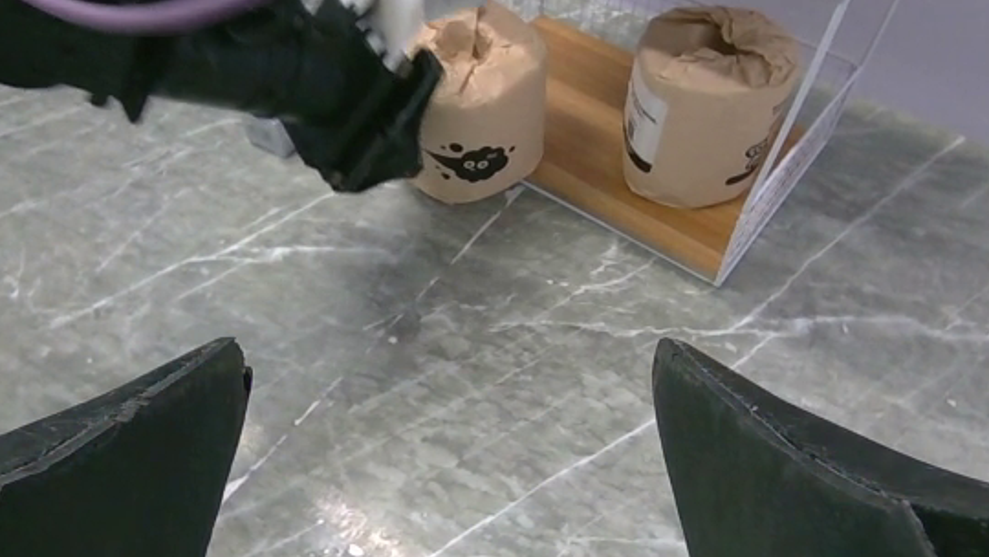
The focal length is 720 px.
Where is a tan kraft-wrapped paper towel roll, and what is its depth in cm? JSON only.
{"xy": [717, 70], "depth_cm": 46.5}
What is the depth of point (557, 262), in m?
0.538
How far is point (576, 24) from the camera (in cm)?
72.4
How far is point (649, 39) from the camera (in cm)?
50.1
